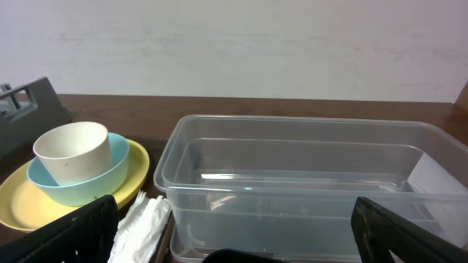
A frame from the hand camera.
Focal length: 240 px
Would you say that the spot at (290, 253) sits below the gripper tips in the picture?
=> Yes.
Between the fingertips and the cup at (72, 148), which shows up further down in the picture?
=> In the picture, the fingertips appear further down.
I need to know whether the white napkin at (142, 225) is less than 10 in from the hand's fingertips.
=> yes
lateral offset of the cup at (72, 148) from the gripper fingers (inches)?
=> Close to 8.7 in left.
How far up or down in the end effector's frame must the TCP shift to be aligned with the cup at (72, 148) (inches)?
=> You'd move 3.4 in down.
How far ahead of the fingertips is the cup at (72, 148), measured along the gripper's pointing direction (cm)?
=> About 21.1 cm.
